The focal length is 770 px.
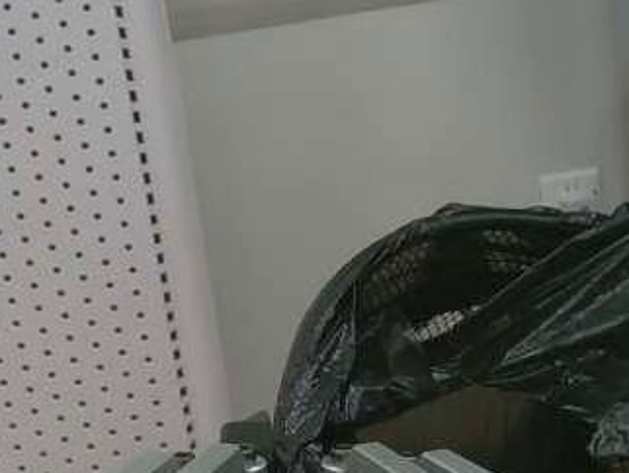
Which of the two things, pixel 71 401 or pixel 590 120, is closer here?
pixel 71 401

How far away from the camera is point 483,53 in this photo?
1.075 metres

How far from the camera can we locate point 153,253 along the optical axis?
522 millimetres

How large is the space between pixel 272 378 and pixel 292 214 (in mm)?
235

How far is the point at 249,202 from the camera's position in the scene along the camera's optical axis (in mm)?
1061

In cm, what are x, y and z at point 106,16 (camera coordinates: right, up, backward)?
(-13.7, 14.4, -50.0)

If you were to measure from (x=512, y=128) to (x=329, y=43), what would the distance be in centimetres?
27.9

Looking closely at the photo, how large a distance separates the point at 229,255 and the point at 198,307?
0.521 meters

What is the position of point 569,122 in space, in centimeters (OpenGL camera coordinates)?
(34.8, 15.7, -110.2)

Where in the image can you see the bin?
(538, 425)

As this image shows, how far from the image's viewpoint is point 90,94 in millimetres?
503

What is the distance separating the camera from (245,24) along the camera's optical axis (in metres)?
1.030

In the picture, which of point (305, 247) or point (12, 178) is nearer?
point (12, 178)

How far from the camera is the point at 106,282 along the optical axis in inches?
20.42

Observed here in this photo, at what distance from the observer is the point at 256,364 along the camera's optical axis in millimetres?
1090

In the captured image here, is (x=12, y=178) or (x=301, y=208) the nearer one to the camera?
(x=12, y=178)

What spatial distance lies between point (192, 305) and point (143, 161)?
4.24 inches

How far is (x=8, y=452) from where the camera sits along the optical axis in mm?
522
